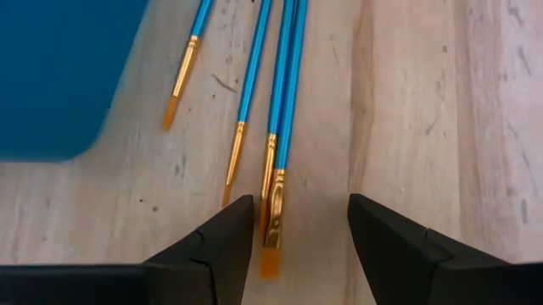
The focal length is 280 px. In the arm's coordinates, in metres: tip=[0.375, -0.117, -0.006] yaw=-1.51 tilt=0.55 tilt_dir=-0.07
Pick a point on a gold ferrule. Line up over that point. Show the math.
Gold ferrule: at (272, 242)
Spot straight below the gripper: (298, 203)
Error right in the picture: about -0.010 m
Error up in the picture: about -0.015 m
Picture right, in the arm's axes = (cos(yaw), sin(yaw)) = (cos(-1.51), sin(-1.51)) = (0.061, -0.998)
Picture up, in the arm's axes = (-sin(yaw), cos(yaw)) = (0.998, 0.061)
Move = error right * picture right + error up * picture up = -0.010 * (0.061, -0.998) + (-0.015) * (0.998, 0.061) = (-0.016, 0.009) m
Target = tip + move = (0.375, -0.117) + (-0.016, 0.009) = (0.359, -0.108) m
Distance to move = sqrt((-0.016)^2 + 0.009^2) = 0.018 m
Lined up before moving (within 0.02 m)? 0.018 < 0.02, so yes
